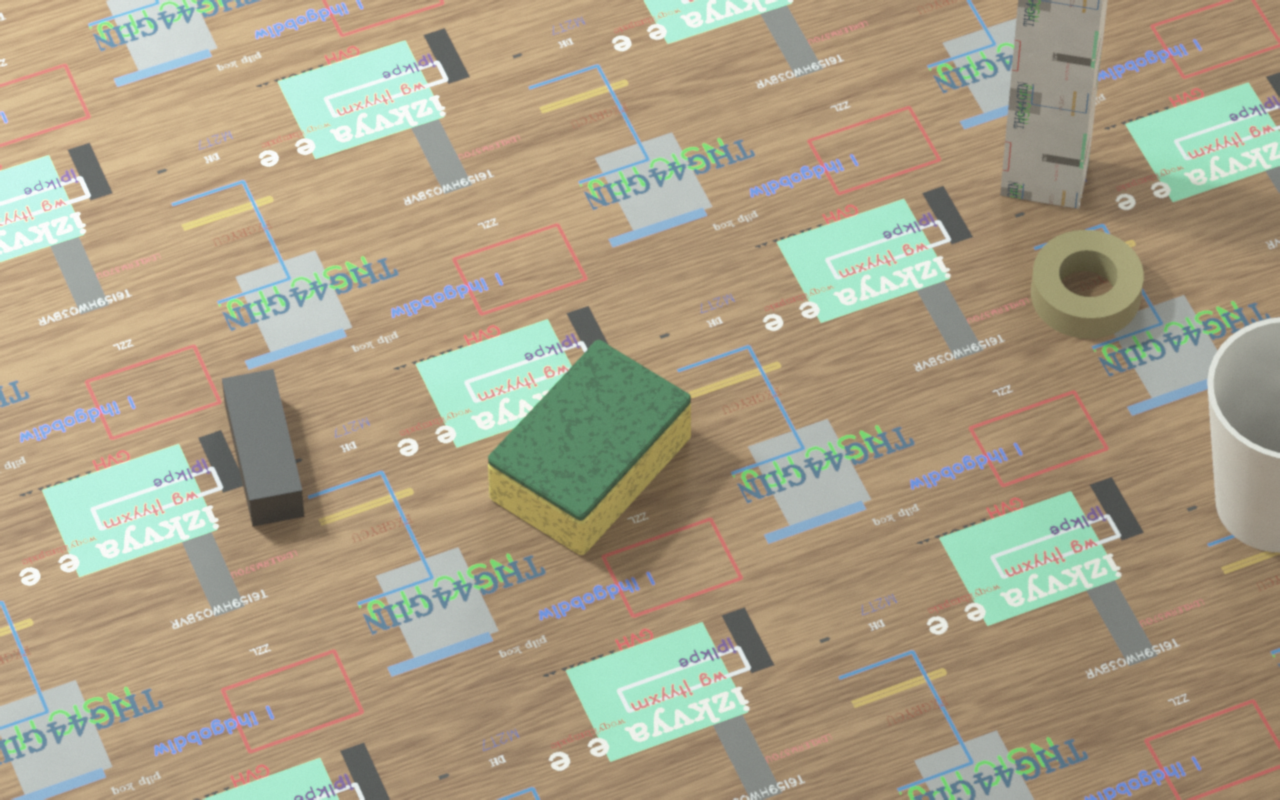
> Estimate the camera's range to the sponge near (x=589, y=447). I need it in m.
Around 2.67 m
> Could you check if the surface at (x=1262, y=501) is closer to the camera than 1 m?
No
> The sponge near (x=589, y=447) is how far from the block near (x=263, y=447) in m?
Around 0.17 m
